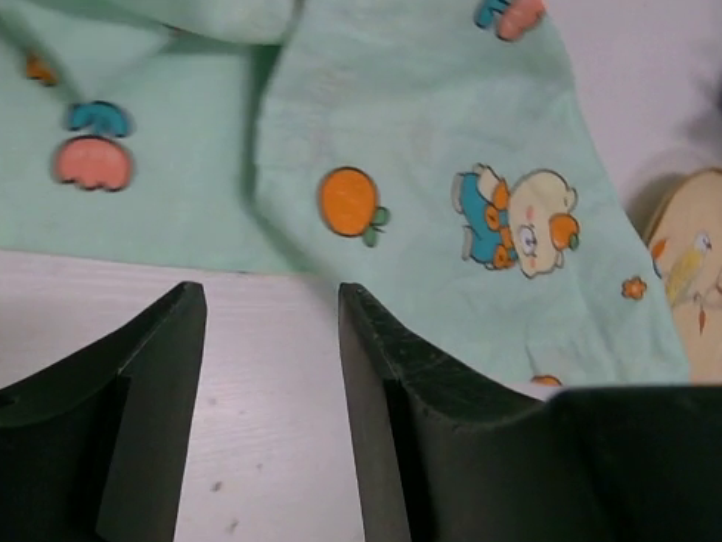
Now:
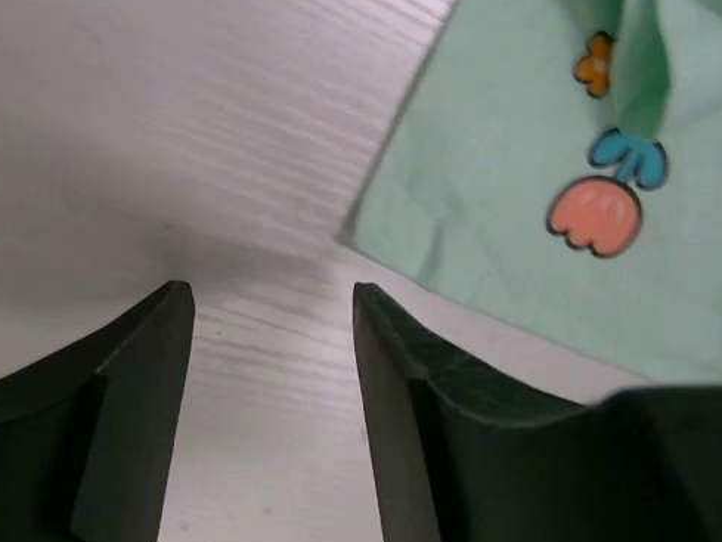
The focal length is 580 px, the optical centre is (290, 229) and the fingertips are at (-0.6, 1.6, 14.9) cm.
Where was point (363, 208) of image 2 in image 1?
out of view
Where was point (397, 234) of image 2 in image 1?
out of view
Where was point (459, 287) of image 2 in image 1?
[3, 237]
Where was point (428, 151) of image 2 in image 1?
out of view
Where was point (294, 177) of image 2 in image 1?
out of view
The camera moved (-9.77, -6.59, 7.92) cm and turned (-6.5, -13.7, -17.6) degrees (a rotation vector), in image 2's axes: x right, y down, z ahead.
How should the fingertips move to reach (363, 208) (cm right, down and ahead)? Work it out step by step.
Match in image 1: out of view, so can't triangulate
Estimated depth ≈ 15.4 cm
Right of the camera = (x - centre x) × depth / focal length = (363 - 290) × 15.4 / 580 = 1.9 cm
Down from the camera = (y - centre y) × depth / focal length = (208 - 229) × 15.4 / 580 = -0.6 cm
Offset = (right, down, depth) - fingertips = (1.9, -0.6, 15.4) - (-0.6, 1.6, 14.9) = (2.5, -2.2, 0.5) cm
Would the fingertips close on that exact spot? no
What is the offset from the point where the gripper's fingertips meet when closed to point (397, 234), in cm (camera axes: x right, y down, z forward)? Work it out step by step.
Match in image 1: out of view, so can't triangulate
Estimated depth ≈ 15.9 cm
Right of the camera = (x - centre x) × depth / focal length = (397 - 290) × 15.9 / 580 = 2.9 cm
Down from the camera = (y - centre y) × depth / focal length = (234 - 229) × 15.9 / 580 = 0.1 cm
Offset = (right, down, depth) - fingertips = (2.9, 0.1, 15.9) - (-0.6, 1.6, 14.9) = (3.5, -1.5, 1.0) cm
Would the fingertips close on that exact spot? no
